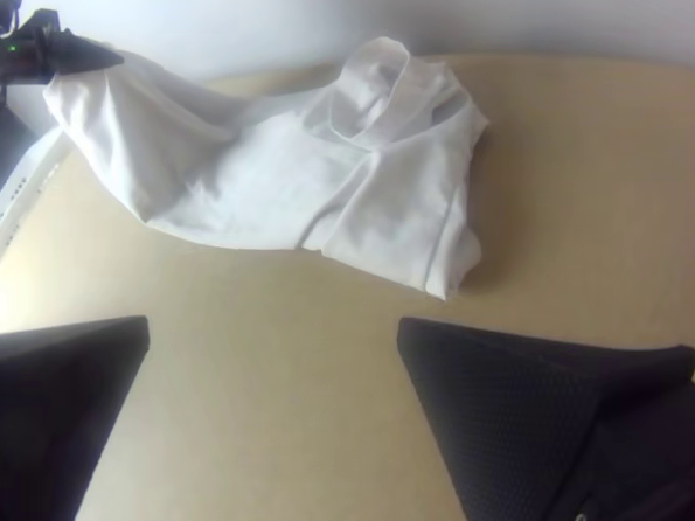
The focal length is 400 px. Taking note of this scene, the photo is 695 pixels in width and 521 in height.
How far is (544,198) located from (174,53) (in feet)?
2.492

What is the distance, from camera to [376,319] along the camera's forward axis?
1.022ft

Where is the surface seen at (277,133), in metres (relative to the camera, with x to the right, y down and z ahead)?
(-0.071, -0.132, 0.400)

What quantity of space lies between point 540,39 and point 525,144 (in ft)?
0.921

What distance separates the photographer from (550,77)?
373mm

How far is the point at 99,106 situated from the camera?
0.364m

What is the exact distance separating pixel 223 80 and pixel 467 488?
657 millimetres

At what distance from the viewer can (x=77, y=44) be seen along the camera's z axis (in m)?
0.327

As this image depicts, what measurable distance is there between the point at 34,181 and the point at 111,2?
16.78 inches

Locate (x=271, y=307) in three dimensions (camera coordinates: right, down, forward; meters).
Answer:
(-0.066, 0.042, 0.346)

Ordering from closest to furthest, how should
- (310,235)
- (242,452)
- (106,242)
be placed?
(242,452), (310,235), (106,242)

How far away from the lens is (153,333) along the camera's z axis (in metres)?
0.371

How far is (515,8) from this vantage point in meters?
0.453

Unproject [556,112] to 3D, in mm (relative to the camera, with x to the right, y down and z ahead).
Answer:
(220, -141, 350)

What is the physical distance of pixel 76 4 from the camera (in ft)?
1.969

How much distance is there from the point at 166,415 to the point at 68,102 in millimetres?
365

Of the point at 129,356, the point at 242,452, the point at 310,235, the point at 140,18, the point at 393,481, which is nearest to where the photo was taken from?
the point at 129,356

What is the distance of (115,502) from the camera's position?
28.0cm

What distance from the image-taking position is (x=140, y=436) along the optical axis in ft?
1.025

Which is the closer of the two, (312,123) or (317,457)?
(317,457)

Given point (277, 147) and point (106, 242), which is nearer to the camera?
point (277, 147)

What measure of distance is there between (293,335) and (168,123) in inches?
11.30

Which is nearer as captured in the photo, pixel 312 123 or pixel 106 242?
pixel 312 123
